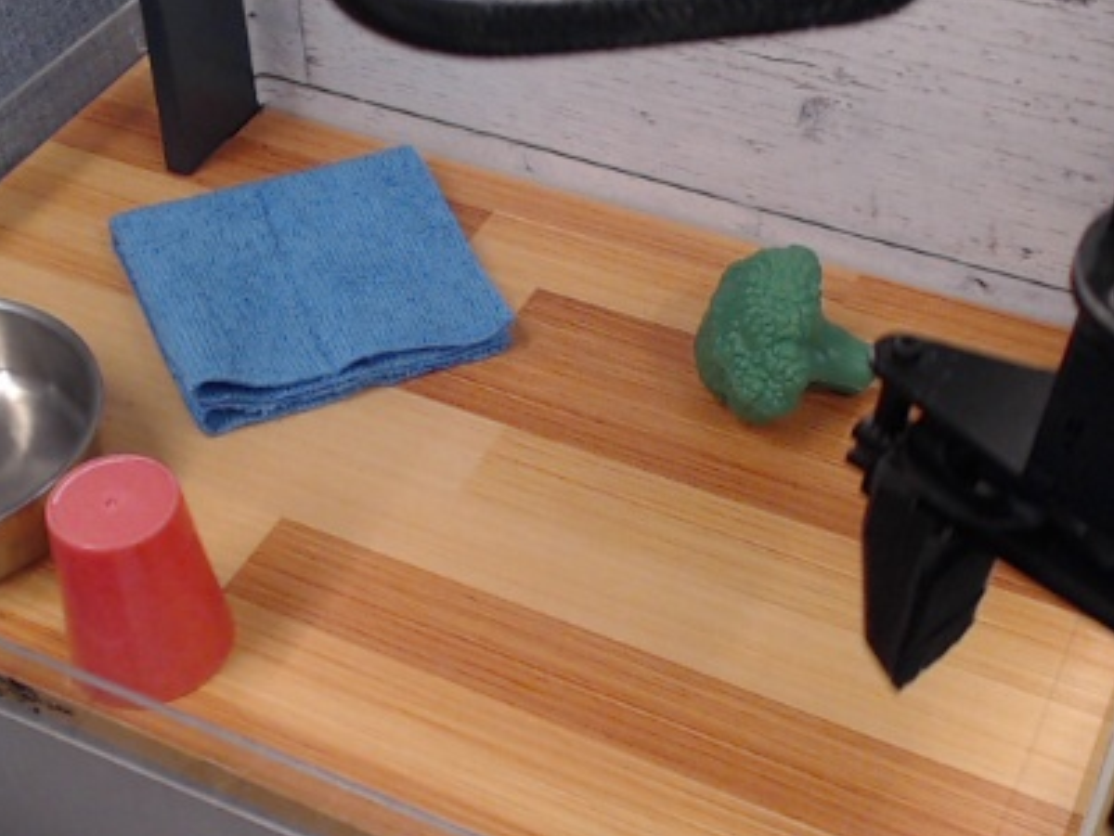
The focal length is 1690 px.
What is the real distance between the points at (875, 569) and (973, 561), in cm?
2.3
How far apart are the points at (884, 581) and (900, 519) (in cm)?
1.7
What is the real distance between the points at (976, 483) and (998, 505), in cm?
0.6
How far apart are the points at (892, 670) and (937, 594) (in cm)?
1.9
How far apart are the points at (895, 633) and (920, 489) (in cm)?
3.7
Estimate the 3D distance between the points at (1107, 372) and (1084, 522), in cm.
2.9
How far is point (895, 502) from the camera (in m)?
0.31
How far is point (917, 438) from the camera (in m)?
0.31
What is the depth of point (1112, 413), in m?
0.26
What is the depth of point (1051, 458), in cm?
27.8
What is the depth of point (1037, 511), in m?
0.30
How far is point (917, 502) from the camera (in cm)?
30.2
